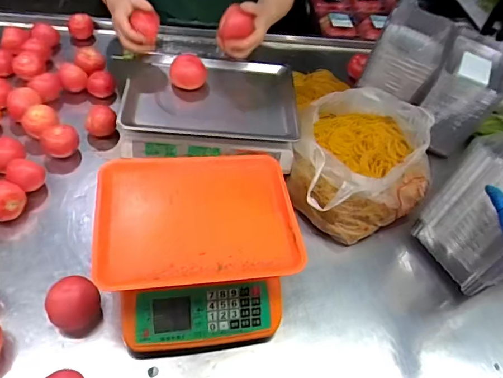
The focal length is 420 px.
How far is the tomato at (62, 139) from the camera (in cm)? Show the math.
Endpoints: (39, 140), (79, 140)
Real span ≈ 7.7 cm
Span in the image = 79 - 39 = 40 px
Distance from the camera = focal length * real span / span in the image = 420 * 7.7 / 40 = 80.8 cm
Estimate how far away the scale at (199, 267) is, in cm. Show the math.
Endpoints: (91, 255), (306, 255)
Real span ≈ 33.9 cm
Span in the image = 306 - 91 = 215 px
Distance from the camera = focal length * real span / span in the image = 420 * 33.9 / 215 = 66.2 cm
